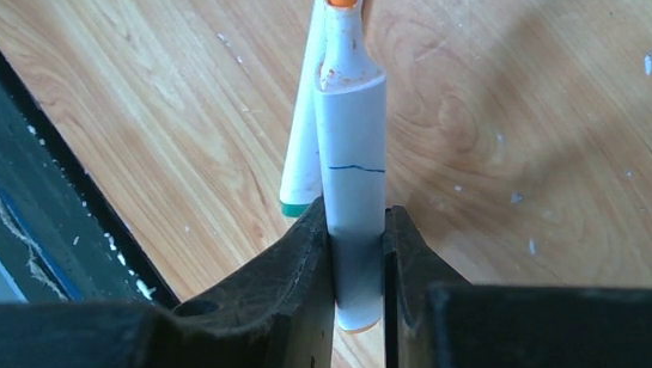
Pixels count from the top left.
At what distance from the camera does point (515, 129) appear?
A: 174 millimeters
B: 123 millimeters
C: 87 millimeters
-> B
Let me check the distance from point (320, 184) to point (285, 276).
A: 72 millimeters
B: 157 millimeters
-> A
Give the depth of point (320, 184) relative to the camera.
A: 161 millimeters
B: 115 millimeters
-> A
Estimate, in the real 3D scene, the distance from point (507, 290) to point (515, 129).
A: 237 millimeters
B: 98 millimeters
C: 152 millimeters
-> B
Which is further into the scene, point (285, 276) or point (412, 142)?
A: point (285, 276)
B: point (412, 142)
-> B
